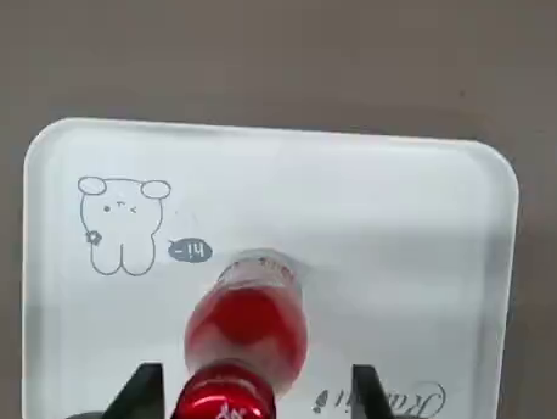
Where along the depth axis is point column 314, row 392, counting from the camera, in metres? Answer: About 0.305 metres.
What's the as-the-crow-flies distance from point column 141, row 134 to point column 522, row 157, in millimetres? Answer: It's about 242 millimetres.
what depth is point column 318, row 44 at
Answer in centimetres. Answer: 29.7 centimetres, roughly.
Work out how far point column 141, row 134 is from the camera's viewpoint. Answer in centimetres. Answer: 30.1 centimetres or so.
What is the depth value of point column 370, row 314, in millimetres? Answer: I'd estimate 301 millimetres.
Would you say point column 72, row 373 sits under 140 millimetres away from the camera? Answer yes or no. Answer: no
